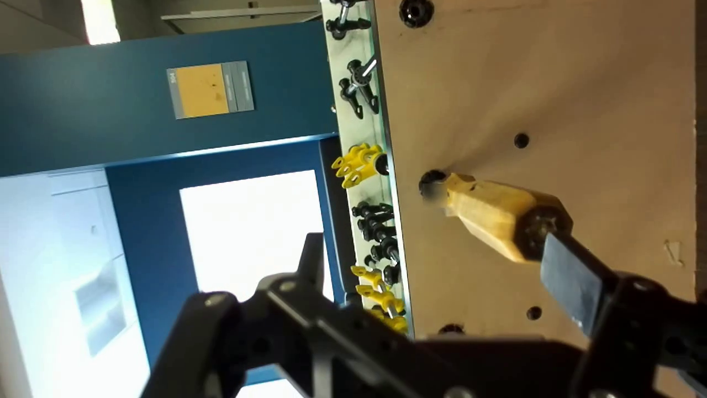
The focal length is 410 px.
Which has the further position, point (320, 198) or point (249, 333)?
point (320, 198)

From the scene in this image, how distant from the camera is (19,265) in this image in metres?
2.33

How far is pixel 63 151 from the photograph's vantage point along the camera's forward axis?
75.23 inches

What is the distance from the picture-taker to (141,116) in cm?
189.7

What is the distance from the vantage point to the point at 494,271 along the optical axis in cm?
37.5

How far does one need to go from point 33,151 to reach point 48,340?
1339 mm

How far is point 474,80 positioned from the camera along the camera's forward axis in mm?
353

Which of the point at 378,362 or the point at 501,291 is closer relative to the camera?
the point at 378,362

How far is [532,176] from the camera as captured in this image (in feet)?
1.21

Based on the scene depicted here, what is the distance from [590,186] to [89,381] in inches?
141.62

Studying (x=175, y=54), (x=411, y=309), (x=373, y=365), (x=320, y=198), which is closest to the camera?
(x=373, y=365)

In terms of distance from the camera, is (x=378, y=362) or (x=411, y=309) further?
(x=411, y=309)

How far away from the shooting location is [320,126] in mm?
1955

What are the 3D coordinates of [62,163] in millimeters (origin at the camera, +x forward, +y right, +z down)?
(1921, -1393, -172)

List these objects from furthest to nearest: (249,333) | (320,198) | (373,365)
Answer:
1. (320,198)
2. (249,333)
3. (373,365)

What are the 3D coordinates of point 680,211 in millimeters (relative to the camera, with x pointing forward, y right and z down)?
(393, 314, 11)

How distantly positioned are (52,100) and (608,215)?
88.85 inches

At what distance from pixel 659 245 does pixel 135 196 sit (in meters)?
3.76

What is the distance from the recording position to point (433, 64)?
348 mm

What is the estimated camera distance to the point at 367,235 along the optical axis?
79.3cm

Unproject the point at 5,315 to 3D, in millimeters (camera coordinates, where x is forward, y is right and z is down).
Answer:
(2239, -1937, 641)

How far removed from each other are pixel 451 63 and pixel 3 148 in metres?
2.32

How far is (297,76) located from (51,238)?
2.02 metres
